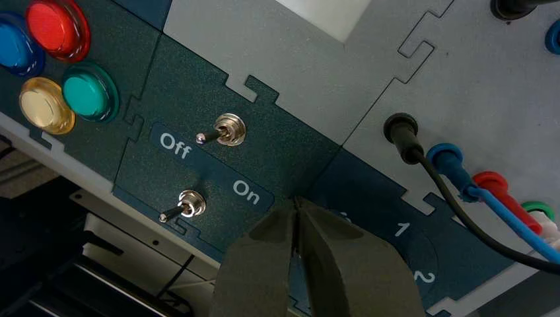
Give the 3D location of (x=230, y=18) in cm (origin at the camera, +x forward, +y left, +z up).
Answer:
(12.1, 2.1, 6.0)

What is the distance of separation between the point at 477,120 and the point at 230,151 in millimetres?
111

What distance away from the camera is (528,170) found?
0.379 ft

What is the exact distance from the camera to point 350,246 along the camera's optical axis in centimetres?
8.3

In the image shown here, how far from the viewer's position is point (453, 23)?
10.3cm

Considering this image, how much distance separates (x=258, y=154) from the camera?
5.59 inches

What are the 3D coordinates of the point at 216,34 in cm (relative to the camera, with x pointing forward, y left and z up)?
(12.5, 2.8, 5.5)

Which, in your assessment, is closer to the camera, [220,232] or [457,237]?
[457,237]

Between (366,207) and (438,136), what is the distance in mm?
46

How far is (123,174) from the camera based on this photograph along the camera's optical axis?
169 millimetres

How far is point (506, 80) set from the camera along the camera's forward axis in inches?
4.17

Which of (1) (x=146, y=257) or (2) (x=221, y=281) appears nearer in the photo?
(2) (x=221, y=281)

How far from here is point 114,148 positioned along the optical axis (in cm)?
16.3

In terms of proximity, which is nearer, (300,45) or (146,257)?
(300,45)

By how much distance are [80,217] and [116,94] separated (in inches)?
14.41

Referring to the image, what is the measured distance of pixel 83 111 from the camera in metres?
0.147

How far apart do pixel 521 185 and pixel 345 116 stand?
3.14 inches
